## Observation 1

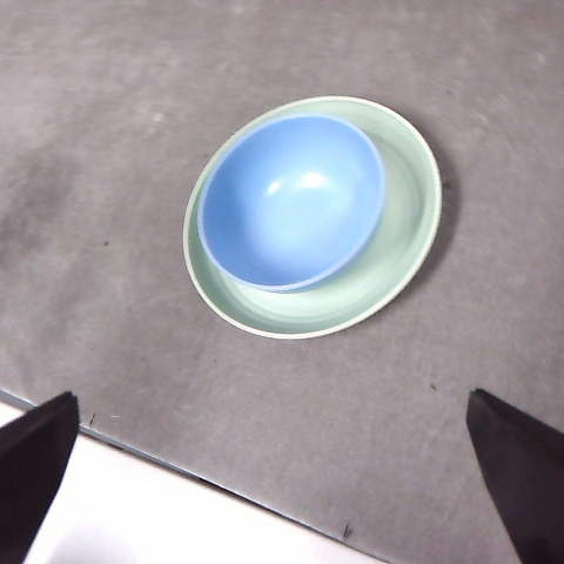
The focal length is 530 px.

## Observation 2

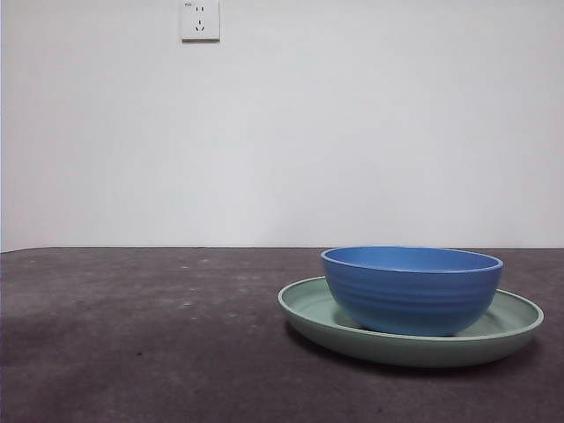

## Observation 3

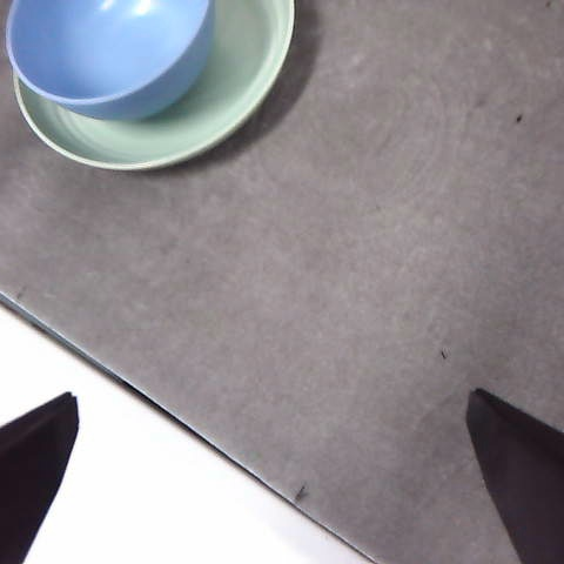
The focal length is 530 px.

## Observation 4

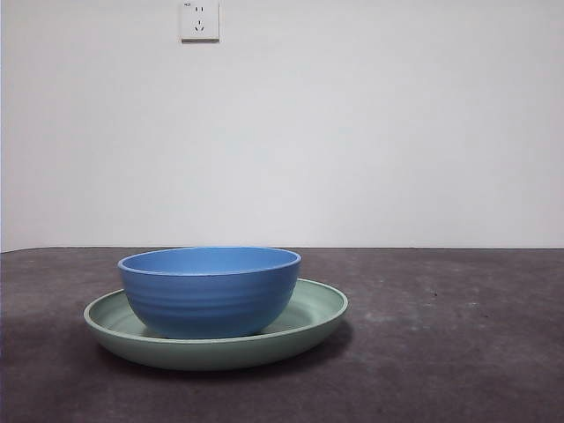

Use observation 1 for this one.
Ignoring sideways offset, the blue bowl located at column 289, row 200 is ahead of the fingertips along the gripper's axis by 32.6 centimeters.
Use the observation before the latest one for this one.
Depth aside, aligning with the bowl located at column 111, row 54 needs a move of 11.6 centimeters left and 8.5 centimeters up.
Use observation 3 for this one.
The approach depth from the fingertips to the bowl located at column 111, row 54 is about 31.2 centimeters.
